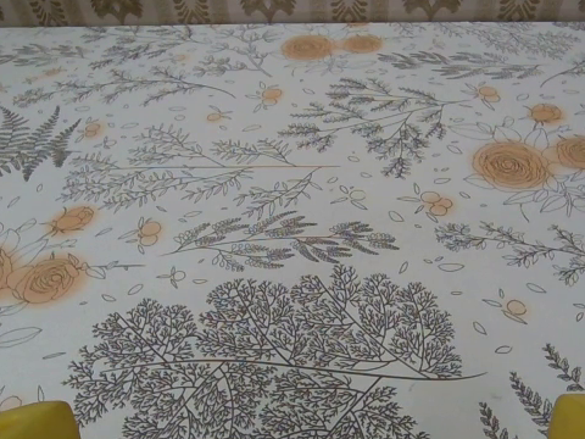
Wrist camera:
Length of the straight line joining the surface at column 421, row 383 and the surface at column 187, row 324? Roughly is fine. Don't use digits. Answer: ninety-nine millimetres
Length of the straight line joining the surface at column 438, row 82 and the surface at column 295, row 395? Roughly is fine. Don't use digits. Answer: two hundred thirty-two millimetres
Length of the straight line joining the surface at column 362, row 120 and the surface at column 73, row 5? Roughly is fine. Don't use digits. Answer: three hundred twenty-five millimetres
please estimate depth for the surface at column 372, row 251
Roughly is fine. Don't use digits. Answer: two hundred twenty-one millimetres
